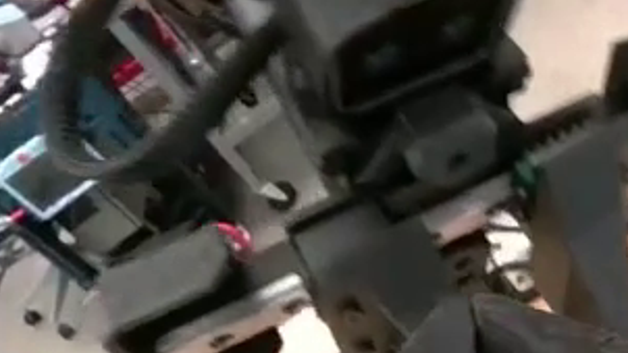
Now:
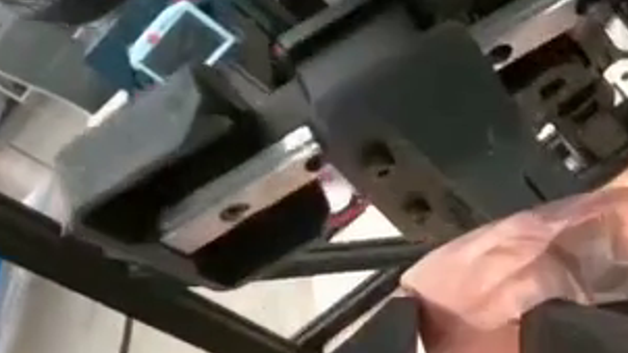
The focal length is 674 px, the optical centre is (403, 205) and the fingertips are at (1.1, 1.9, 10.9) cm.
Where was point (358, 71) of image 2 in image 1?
[348, 246]
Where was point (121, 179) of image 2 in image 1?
[157, 308]
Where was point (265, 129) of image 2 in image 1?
[249, 278]
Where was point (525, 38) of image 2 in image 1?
[453, 229]
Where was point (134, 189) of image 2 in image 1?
[163, 317]
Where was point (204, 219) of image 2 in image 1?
[195, 345]
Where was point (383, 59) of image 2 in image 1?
[367, 239]
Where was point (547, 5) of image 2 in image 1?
[470, 208]
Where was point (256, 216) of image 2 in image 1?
[237, 345]
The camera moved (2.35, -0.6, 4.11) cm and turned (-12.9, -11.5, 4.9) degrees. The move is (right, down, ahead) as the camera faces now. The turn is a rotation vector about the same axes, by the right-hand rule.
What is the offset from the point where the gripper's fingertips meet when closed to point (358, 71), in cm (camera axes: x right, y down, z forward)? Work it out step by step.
Same point in image 1: (348, 246)
Lens distortion: small
Without the rotation = (348, 246) rotated by (12.9, 11.5, -4.9) degrees = (482, 91)
Shift in x = 482 - 358 = 124 px
Pixels from centre = 482 - 403 = 79 px
Depth = (focal length · move right - pixels from centre · move ahead) / shift = (674 · 2.35 - 79 · 4.11) / 124 = (1583.9 - 324.69) / 124 = 1259.21 / 124 = 10.2 cm
Right of the camera = (x - centre x) · depth / focal length = (358 - 403) · 10.2 / 674 = -0.7 cm
Down from the camera = (y - centre y) · depth / focal length = (71 - 205) · 10.2 / 674 = -2.0 cm
Offset = (right, down, depth) - fingertips = (-0.7, -2.0, 10.2) - (1.1, 1.9, 10.9) = (-1.8, -3.9, -0.7) cm
Would the fingertips close on that exact spot? no
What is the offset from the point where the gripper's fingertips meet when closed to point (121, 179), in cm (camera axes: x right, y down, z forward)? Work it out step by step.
Same point in image 1: (157, 308)
Lens distortion: small
Without the rotation = (157, 308) rotated by (12.9, 11.5, -4.9) degrees = (306, 168)
Shift in x = 306 - 121 = 185 px
Pixels from centre = 306 - 403 = -97 px
Depth = (focal length · move right - pixels from centre · move ahead) / shift = (674 · 2.35 - (-97) · 4.11) / 185 = (1583.9 - (-398.67)) / 185 = 1982.57 / 185 = 10.7 cm
Right of the camera = (x - centre x) · depth / focal length = (121 - 403) · 10.7 / 674 = -4.5 cm
Down from the camera = (y - centre y) · depth / focal length = (179 - 205) · 10.7 / 674 = -0.4 cm
Offset = (right, down, depth) - fingertips = (-4.5, -0.4, 10.7) - (1.1, 1.9, 10.9) = (-5.6, -2.3, -0.2) cm
Would the fingertips close on that exact spot? no
